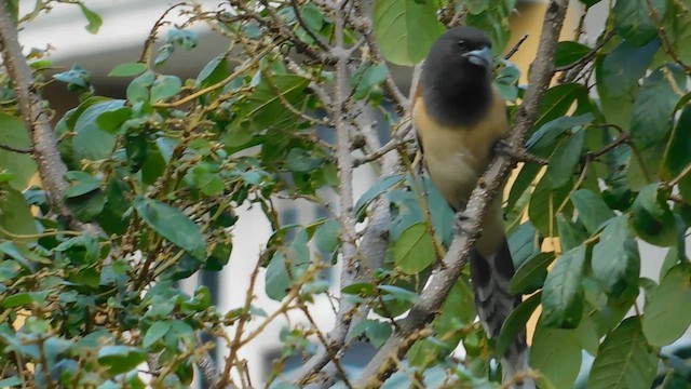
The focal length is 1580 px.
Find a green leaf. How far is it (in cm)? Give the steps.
Pixel: (655, 106)
Edges: (639, 147), (671, 66)
Apparent size = √((671 - 639)² + (147 - 66)²) = 87 px
True size ≈ 8.0 cm
Depth = focal length · true size / apparent size = 1580 · 8.0 / 87 = 145.3 cm
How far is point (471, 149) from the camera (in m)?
1.85
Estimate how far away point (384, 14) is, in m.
1.54
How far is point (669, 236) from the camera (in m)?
1.39
